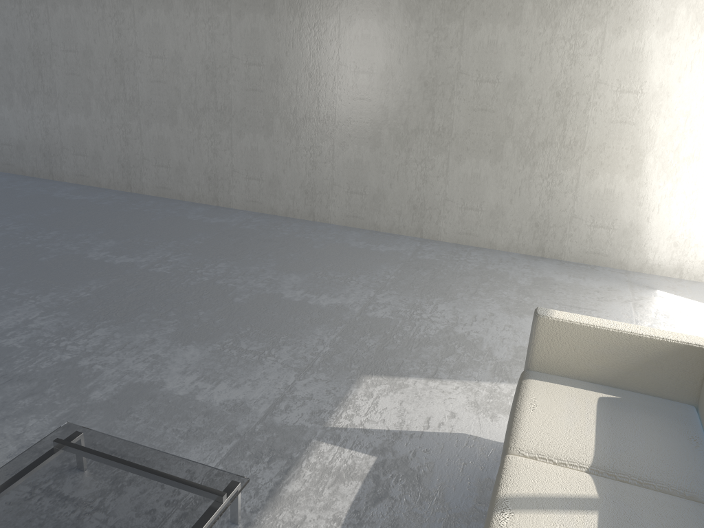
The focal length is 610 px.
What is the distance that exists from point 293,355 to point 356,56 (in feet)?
9.29

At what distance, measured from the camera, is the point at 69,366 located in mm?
2881

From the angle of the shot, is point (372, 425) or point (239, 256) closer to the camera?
point (372, 425)

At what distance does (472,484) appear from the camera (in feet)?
7.38

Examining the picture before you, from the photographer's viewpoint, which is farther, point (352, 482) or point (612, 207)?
point (612, 207)

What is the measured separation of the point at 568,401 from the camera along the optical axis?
211 cm

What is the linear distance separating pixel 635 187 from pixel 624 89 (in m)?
0.71

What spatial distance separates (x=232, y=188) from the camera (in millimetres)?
5702

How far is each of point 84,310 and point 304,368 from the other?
4.58ft

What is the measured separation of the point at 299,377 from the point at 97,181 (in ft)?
14.1

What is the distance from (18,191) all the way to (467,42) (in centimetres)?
441

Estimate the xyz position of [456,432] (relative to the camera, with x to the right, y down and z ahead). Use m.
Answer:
(0.44, 0.71, 2.55)

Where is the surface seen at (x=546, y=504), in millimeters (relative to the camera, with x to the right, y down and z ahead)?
(517, 638, 1619)

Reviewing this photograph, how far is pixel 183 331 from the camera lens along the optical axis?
3294 mm

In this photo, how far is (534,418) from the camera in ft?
6.57

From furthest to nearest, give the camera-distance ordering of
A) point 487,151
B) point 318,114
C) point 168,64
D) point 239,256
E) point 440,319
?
point 168,64 → point 318,114 → point 487,151 → point 239,256 → point 440,319

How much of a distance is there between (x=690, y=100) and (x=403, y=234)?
7.66ft

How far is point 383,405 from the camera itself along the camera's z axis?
2711mm

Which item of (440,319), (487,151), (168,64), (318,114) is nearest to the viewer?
(440,319)

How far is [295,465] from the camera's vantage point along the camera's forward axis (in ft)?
7.53

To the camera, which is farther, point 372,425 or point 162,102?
point 162,102

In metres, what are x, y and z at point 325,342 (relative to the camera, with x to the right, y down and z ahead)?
(-0.14, 0.42, 3.27)

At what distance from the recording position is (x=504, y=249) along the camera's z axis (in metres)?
4.97
